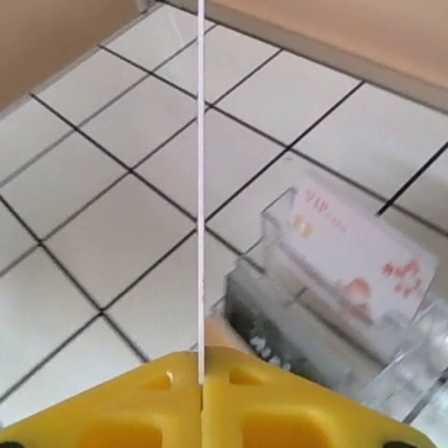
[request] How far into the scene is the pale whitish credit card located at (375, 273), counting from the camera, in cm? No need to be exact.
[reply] 27
